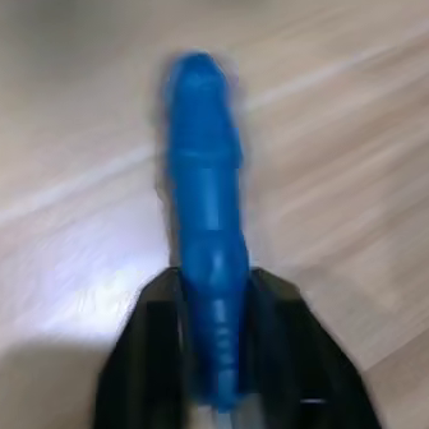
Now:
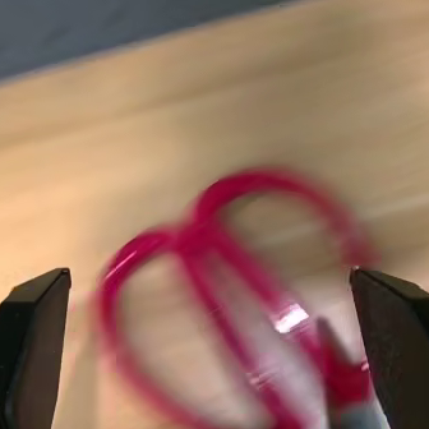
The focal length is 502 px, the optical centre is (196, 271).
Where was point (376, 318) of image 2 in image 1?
on the gripper
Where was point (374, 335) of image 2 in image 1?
on the gripper
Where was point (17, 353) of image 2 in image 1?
on the gripper
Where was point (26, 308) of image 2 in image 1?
on the gripper
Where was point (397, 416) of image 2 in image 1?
on the gripper
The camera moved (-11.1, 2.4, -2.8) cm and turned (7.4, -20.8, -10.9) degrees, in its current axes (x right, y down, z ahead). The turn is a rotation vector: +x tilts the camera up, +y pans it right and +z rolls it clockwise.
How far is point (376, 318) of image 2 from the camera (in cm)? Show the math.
In image 1: it moves with the camera, so can't triangulate
Depth ≈ 11.9 cm
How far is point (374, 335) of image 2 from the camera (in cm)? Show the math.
In image 1: it moves with the camera, so can't triangulate
Depth ≈ 11.8 cm
